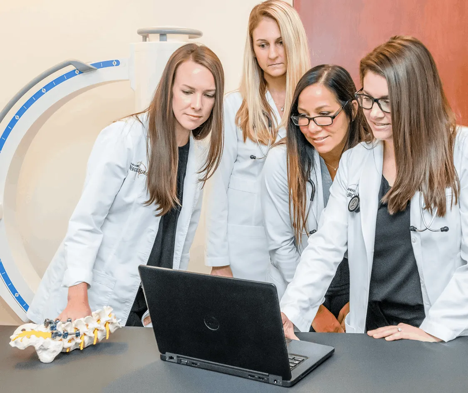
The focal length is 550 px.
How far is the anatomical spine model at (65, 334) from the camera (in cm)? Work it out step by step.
Endpoints: (12, 346), (120, 324)
Actual size ~ 25.1 cm
Size in pixels = sqrt((120 - 12)**2 + (346 - 324)**2) = 110 px
Distance = focal length * actual size / size in pixels = 550 * 25.1 / 110 = 125.5 cm
